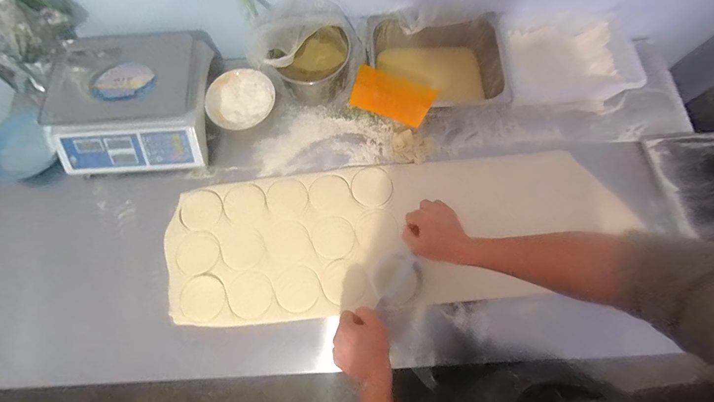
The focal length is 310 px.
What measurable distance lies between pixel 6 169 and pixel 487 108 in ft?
4.040

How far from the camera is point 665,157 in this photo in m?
0.767

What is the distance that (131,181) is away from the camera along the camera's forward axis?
75.5 cm

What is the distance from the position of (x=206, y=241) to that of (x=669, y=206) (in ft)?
3.546

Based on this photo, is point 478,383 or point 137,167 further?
point 137,167

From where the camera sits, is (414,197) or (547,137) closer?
(414,197)

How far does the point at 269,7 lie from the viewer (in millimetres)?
737

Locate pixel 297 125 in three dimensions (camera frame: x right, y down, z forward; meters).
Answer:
(-0.156, -0.198, 0.804)

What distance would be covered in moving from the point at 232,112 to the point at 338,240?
1.409ft

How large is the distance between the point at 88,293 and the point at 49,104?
0.477 meters

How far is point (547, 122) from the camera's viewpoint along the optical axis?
0.803 m

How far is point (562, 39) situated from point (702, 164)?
47.1 cm

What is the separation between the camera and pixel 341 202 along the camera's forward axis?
2.397ft

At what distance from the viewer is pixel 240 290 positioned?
682 mm

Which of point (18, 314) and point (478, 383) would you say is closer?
point (478, 383)

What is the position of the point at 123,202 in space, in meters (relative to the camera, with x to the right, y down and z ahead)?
(-0.575, 0.004, 0.756)

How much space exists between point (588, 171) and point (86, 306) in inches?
48.77

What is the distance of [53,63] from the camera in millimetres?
782

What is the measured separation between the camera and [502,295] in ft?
2.181

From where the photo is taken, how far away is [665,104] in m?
0.792

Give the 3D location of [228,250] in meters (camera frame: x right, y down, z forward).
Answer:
(-0.298, 0.114, 0.712)
